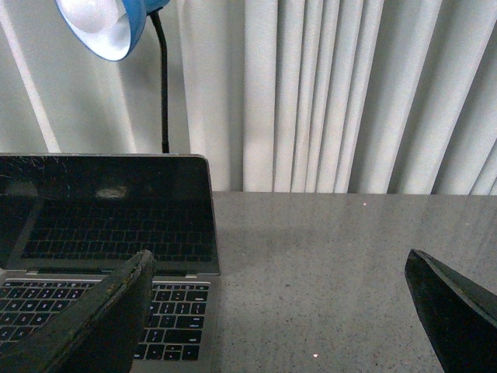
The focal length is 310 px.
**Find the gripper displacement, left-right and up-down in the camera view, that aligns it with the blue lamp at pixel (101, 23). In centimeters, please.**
left: 17.7 cm; up: 5.9 cm

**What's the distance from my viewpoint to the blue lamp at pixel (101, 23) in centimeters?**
34.9 cm

